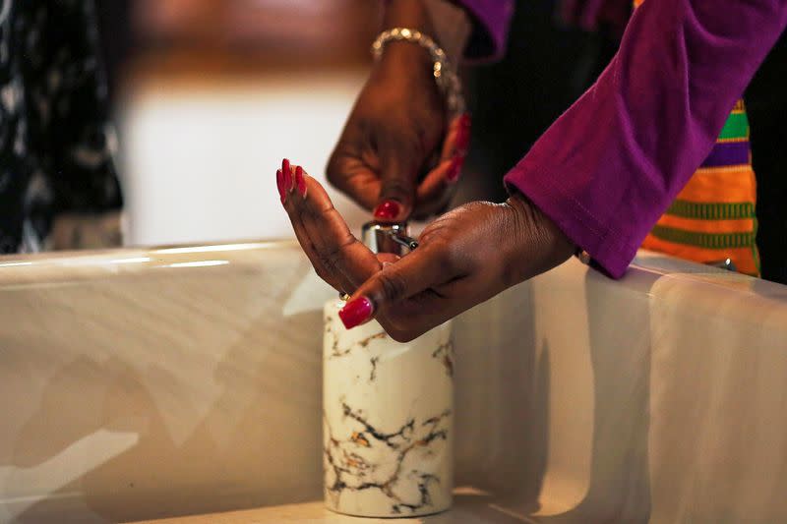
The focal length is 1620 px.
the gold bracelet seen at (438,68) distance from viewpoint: 107 centimeters
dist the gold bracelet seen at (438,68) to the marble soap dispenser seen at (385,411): 27 centimeters
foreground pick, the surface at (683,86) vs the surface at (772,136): the surface at (683,86)
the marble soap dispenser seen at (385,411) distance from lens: 89 centimeters
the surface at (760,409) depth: 79 centimeters
